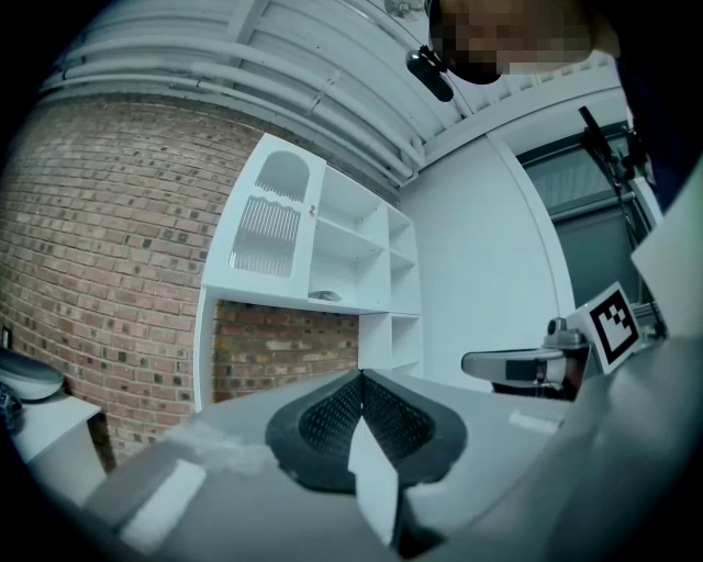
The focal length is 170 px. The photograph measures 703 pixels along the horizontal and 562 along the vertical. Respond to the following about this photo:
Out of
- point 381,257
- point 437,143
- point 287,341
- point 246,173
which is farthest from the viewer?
point 437,143

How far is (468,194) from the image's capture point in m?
1.08

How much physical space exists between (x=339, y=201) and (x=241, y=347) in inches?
35.74

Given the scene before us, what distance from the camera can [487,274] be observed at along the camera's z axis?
3.045 feet

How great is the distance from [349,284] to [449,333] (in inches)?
30.84

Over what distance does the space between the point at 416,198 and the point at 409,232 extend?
0.69m

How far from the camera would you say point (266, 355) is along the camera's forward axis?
0.66m

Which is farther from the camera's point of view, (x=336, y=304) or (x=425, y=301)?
(x=425, y=301)

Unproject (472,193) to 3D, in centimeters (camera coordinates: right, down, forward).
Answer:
(90.9, -71.6, 105.0)

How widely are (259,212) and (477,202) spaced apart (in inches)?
54.98

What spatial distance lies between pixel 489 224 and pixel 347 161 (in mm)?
1251

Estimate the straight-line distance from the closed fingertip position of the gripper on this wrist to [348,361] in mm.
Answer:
904

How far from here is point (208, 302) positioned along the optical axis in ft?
1.23

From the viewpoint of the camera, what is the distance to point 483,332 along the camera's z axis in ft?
2.90

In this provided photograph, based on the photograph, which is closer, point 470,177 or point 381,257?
point 381,257

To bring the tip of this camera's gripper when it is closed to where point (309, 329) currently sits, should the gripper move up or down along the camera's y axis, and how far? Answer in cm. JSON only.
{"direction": "down", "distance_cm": 17.7}

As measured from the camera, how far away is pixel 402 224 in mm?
1086

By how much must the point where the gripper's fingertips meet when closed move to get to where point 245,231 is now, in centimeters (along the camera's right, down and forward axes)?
(-33.4, -21.1, 31.1)

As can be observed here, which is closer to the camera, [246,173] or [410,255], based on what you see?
[246,173]

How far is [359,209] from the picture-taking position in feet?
3.19

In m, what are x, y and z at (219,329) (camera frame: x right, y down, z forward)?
(-0.566, 0.187, 0.557)

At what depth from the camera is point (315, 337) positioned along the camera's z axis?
32.46 inches

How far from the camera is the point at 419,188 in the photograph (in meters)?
1.48

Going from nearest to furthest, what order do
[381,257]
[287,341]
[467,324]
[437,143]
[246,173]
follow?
[246,173], [287,341], [381,257], [467,324], [437,143]

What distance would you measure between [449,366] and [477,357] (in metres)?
1.11

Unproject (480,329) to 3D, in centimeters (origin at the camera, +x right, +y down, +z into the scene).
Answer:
(79.3, 29.0, 90.2)

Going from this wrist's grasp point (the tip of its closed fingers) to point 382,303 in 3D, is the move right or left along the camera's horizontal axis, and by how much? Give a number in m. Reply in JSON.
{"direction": "right", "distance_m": 0.117}
